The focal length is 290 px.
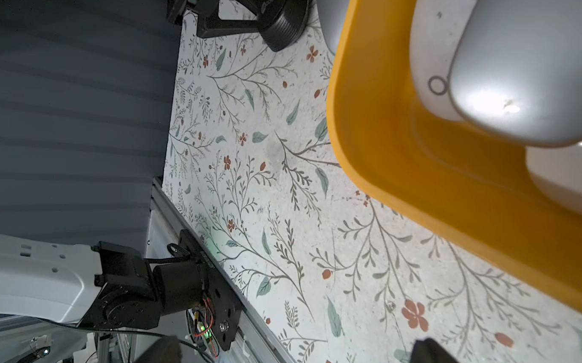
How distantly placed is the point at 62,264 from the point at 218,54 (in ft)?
0.991

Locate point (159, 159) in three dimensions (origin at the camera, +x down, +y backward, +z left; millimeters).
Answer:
(-44, -619, 281)

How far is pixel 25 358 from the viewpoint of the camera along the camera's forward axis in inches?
35.29

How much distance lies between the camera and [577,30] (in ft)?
0.288

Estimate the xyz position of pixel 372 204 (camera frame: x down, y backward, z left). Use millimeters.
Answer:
(16, -212, -61)

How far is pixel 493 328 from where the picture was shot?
0.495 feet

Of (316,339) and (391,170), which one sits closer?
(391,170)

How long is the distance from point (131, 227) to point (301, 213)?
514 millimetres

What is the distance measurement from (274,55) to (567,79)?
26.3cm

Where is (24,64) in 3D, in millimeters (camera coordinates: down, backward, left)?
(-169, -457, 411)

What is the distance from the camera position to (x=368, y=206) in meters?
0.214

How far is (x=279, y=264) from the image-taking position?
292mm

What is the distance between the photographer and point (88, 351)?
1.015 metres

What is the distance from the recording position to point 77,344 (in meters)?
0.970

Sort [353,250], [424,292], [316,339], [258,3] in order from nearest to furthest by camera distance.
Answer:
[424,292], [353,250], [316,339], [258,3]

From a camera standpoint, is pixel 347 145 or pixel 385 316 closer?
pixel 347 145

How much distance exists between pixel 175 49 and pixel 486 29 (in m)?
0.587

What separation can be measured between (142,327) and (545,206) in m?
0.400

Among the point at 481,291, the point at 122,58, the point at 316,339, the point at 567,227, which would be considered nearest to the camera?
the point at 567,227

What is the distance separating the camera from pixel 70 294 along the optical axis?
0.288 meters

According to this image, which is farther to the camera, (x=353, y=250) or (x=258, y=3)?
(x=258, y=3)

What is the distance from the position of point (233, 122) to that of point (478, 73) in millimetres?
305

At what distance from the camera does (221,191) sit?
15.47 inches
